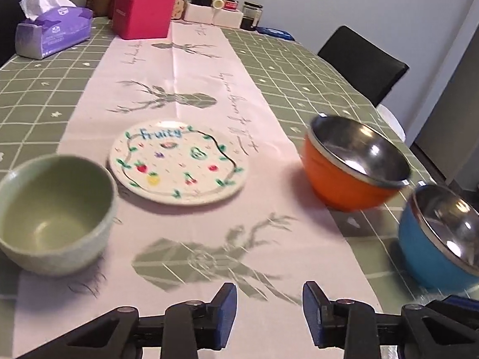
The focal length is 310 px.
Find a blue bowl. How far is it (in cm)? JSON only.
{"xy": [441, 221], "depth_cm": 32.9}
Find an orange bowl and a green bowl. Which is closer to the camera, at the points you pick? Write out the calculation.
Orange bowl: pixel (341, 167), depth ≈ 28.9 cm
Green bowl: pixel (51, 212), depth ≈ 20.8 cm
Depths: 20.8 < 28.9
Closer to the camera: green bowl
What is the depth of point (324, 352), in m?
0.220
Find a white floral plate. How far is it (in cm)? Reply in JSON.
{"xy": [165, 161], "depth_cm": 31.0}
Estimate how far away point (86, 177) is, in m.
0.210
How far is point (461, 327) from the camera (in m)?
0.077
